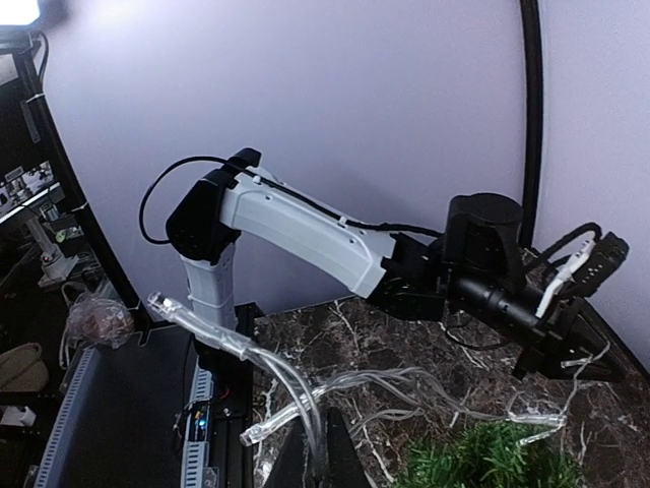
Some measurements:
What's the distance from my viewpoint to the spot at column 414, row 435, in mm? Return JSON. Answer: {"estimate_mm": 473}
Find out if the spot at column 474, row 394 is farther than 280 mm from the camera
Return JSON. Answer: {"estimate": true}
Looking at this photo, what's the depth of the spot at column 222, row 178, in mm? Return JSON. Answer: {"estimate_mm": 337}
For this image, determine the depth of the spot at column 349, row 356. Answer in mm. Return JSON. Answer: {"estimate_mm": 639}
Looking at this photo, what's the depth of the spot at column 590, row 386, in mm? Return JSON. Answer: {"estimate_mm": 436}
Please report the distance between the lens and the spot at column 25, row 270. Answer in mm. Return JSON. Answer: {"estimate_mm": 2781}
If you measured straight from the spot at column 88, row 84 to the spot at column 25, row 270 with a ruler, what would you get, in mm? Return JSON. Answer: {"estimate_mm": 3510}
